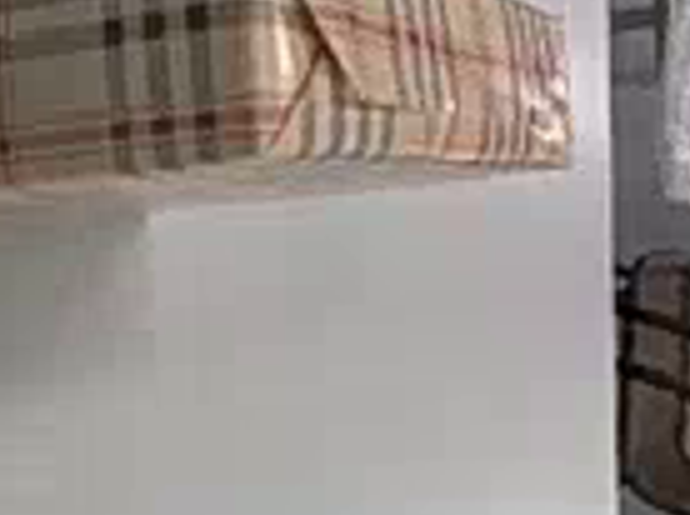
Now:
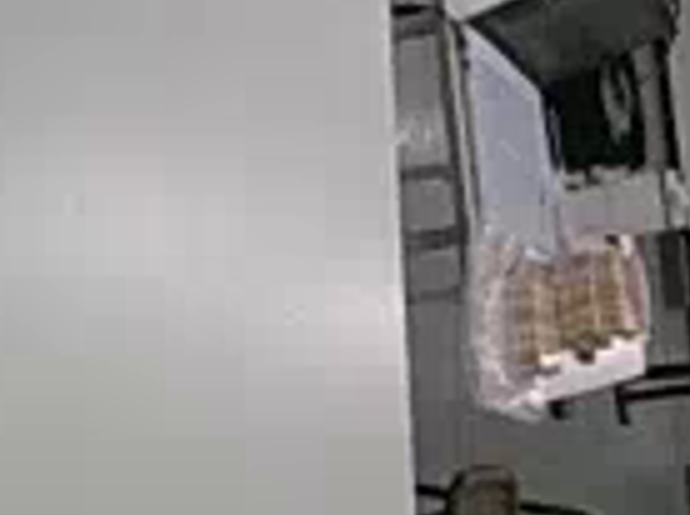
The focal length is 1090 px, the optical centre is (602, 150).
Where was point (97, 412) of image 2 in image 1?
[281, 208]
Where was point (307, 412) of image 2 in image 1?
[507, 210]
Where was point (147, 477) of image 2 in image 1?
[337, 280]
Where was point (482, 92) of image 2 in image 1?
out of view
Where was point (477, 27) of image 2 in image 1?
out of view
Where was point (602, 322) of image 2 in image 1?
out of view
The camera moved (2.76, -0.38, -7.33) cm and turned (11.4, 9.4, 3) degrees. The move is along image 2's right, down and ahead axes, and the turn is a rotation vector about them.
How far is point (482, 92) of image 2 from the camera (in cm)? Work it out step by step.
Same point in image 1: out of view, so can't triangulate
Depth ≈ 128.7 cm
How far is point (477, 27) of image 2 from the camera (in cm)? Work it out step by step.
Same point in image 1: out of view, so can't triangulate
Depth ≈ 129.7 cm
